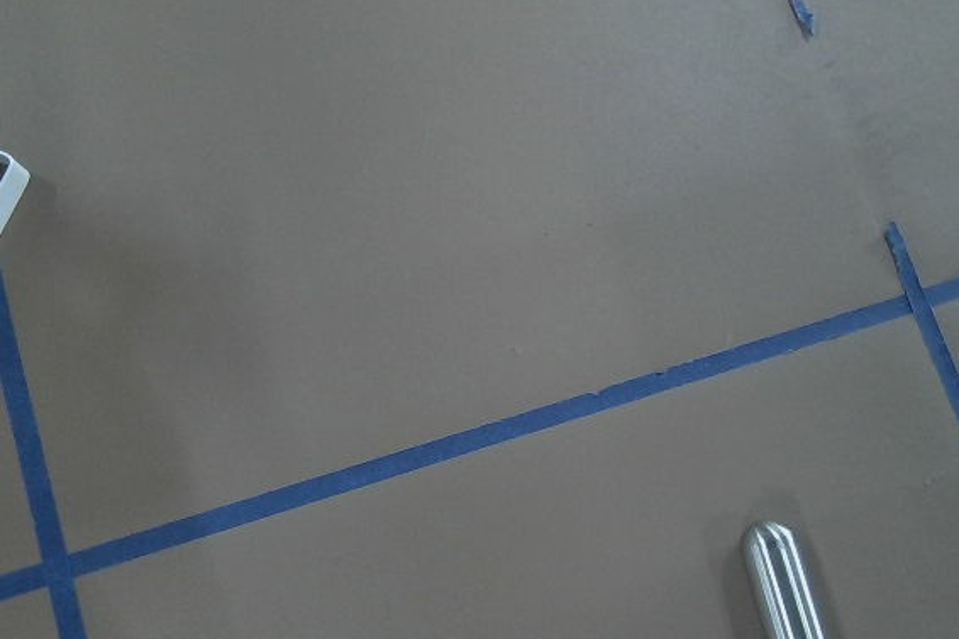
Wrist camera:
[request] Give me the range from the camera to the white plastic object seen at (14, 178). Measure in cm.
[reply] 34.2
